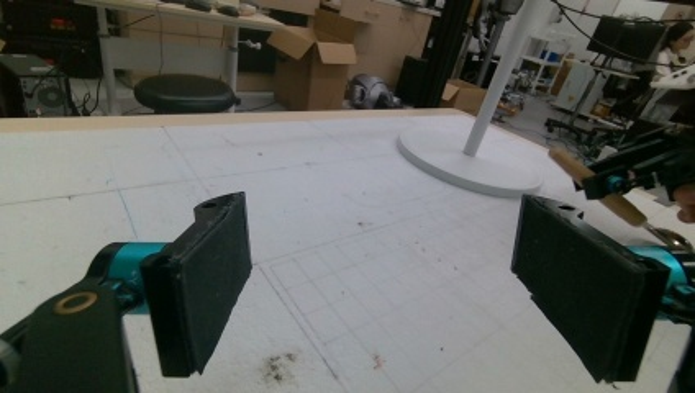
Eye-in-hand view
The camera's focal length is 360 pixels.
[request] Find the distance between the spot at pixel (225, 128) and the camera. In centimetres, please. Roughly is fine.
[reply] 45
[request] Estimate depth: the spot at pixel (128, 84). In centimetres, please. Roughly is fine.
[reply] 166
[request] What is the Euclidean distance between the spot at pixel (223, 307) and the spot at pixel (428, 100)? In centimetres, please. Roughly is fine.
[reply] 157
[request] Please verify whether the lens is less than 49 cm from the spot at pixel (110, 184).
[reply] Yes
[request] What's the as-the-crow-flies distance from the spot at pixel (156, 238) to the spot at pixel (128, 84)? In centimetres, please. Roughly is fine.
[reply] 176
[request] i need the depth for the spot at pixel (428, 100)
In centimetres, please. Roughly is fine.
[reply] 154
